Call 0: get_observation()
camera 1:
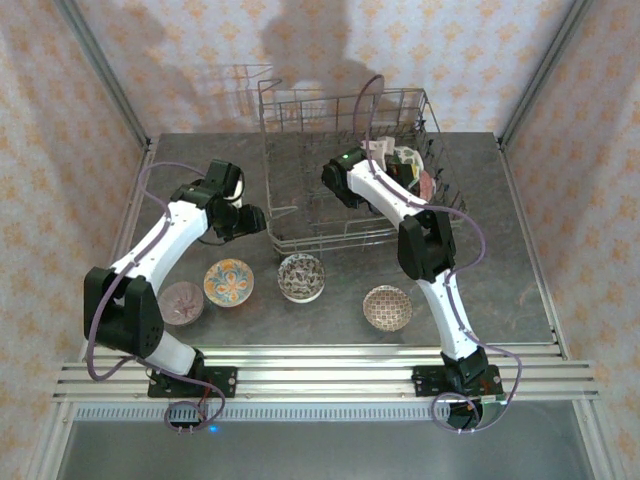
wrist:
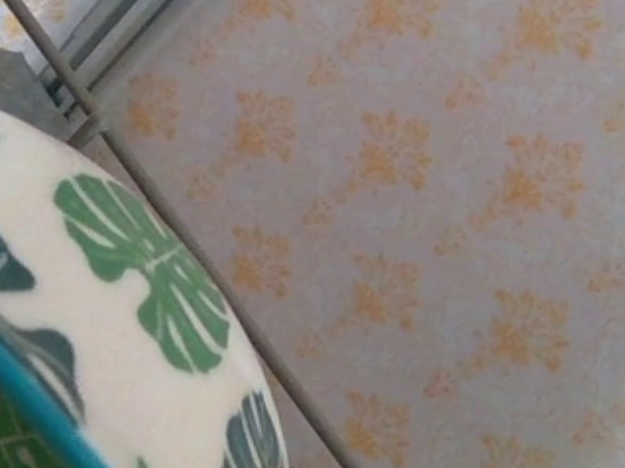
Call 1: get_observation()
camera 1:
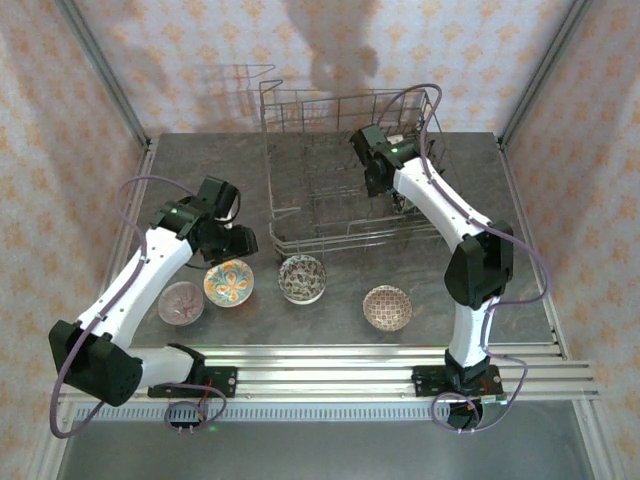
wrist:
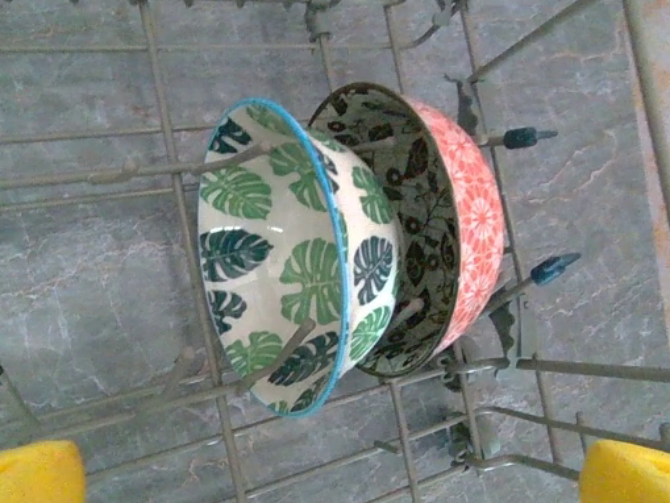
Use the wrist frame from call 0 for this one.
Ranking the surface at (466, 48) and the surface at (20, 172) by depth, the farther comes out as the surface at (466, 48).
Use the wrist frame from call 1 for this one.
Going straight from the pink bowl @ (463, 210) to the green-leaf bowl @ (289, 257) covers 112 mm.
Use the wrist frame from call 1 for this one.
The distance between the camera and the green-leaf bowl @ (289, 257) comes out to 255 mm.
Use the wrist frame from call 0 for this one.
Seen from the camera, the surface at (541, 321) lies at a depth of 474 mm.
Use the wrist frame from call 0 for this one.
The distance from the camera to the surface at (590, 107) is 455 mm.
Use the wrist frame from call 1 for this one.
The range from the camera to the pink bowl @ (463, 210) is 164 mm.
